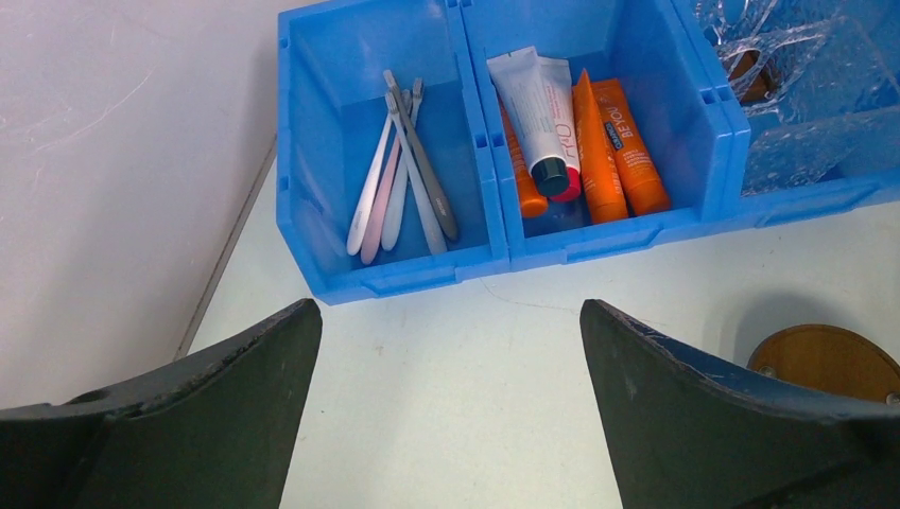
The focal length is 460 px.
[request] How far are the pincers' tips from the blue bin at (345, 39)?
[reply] 35.7 centimetres
